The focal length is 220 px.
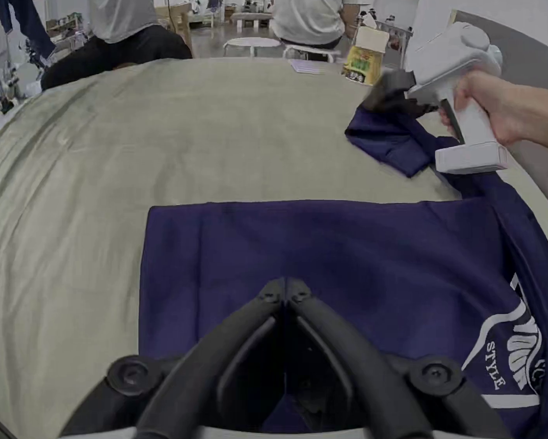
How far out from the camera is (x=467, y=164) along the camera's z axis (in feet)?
0.601

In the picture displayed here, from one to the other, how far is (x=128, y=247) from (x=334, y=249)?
0.591ft

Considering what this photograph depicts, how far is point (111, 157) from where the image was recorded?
0.245 metres

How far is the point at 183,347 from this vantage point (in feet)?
0.423

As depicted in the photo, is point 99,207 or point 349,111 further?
point 349,111

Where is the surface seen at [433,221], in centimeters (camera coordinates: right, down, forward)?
(15.6, 0.7, 18.2)

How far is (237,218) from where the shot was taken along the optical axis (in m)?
0.179

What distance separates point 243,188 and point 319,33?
102.1cm

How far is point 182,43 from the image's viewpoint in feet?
2.012

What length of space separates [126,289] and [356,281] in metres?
0.185

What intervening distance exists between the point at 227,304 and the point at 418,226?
0.580ft

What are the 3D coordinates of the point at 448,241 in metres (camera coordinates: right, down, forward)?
(0.166, 0.027, 0.170)

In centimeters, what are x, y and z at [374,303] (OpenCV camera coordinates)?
(7.6, 6.7, 15.3)

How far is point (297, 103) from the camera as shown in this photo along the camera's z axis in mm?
364

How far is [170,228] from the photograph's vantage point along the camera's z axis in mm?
169

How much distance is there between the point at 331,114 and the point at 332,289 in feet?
1.017

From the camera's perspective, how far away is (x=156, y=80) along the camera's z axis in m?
0.432

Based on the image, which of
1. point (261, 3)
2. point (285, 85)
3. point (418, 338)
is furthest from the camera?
point (261, 3)

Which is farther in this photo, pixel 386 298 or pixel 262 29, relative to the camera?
pixel 262 29

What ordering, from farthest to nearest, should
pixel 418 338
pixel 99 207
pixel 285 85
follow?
pixel 285 85, pixel 99 207, pixel 418 338

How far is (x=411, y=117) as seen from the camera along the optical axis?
0.298 m

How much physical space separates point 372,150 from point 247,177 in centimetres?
17.7

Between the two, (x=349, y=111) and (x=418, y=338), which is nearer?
(x=418, y=338)
